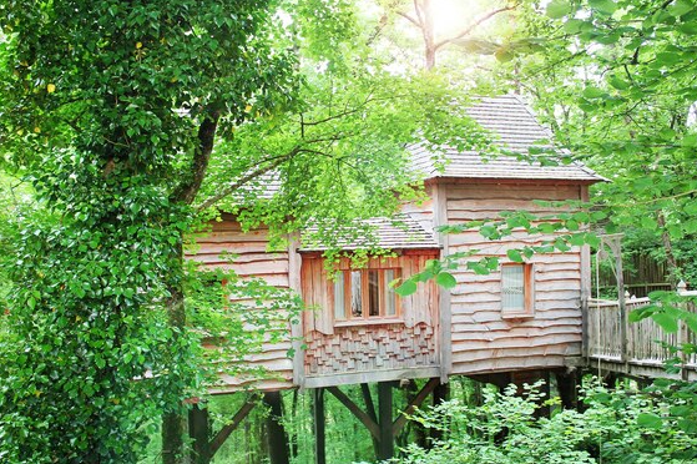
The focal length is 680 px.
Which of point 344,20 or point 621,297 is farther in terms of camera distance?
point 621,297

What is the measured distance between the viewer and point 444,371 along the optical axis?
479 inches

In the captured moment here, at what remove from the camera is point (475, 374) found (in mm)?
13319

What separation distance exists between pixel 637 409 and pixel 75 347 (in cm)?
544

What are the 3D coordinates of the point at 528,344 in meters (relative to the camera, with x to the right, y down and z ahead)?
(3.39, 2.13, 12.76)

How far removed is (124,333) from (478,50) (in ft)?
11.9

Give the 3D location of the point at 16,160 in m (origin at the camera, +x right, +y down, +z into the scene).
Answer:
(-2.99, -0.65, 6.08)

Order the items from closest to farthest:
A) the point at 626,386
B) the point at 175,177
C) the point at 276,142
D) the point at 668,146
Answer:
the point at 668,146 < the point at 175,177 < the point at 276,142 < the point at 626,386

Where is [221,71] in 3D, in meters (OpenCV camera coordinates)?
(-1.18, -1.48, 6.24)

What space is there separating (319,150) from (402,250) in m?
3.94

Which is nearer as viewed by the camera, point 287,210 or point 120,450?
point 120,450

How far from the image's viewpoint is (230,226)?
11078 mm

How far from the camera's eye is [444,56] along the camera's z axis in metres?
20.4

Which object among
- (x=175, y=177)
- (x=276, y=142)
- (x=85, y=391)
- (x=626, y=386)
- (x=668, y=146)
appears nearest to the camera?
(x=668, y=146)

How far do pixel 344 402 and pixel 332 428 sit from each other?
35.7 ft

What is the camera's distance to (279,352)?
1127cm

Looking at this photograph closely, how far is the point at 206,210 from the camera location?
28.4 ft

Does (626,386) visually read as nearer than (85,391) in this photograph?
No

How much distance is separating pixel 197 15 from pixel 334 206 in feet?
11.1

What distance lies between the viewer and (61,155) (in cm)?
570

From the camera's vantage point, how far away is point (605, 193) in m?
3.48

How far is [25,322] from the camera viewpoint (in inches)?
205

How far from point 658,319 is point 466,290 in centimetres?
980
